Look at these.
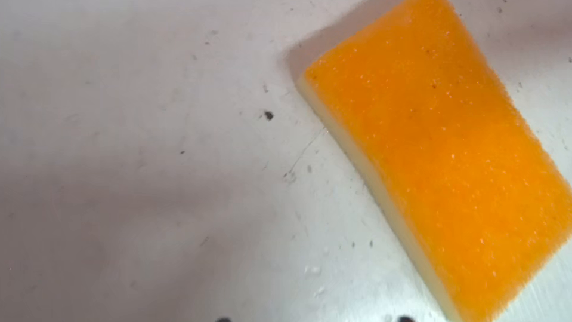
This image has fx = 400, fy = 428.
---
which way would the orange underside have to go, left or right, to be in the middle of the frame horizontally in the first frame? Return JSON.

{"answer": "left"}

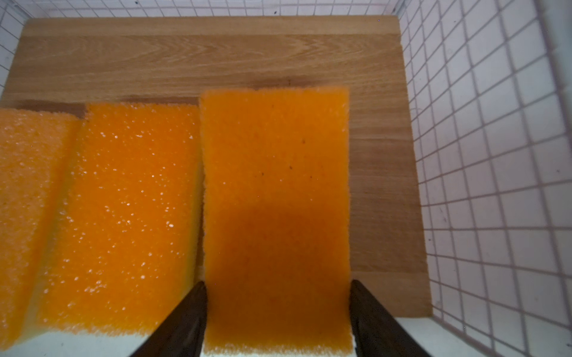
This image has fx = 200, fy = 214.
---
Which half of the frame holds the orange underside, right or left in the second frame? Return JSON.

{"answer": "left"}

